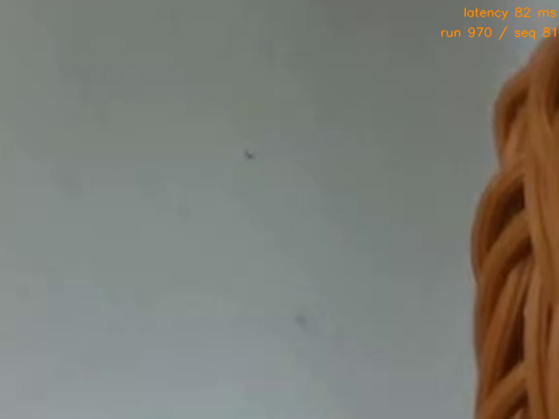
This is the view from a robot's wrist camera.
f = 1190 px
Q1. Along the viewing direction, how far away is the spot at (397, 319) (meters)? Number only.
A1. 0.441

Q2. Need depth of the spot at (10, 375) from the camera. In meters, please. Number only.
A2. 0.364

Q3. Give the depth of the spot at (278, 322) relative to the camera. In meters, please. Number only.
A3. 0.415

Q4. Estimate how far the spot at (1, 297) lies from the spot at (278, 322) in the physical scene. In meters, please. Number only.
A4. 0.101

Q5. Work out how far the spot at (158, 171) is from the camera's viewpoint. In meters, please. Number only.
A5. 0.390

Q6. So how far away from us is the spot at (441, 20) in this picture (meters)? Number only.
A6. 0.450

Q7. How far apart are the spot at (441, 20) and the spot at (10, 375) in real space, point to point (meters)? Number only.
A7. 0.207

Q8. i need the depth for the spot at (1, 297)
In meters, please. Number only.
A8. 0.363

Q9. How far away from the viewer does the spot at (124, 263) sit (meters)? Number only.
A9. 0.384

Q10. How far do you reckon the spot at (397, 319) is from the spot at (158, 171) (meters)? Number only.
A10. 0.110

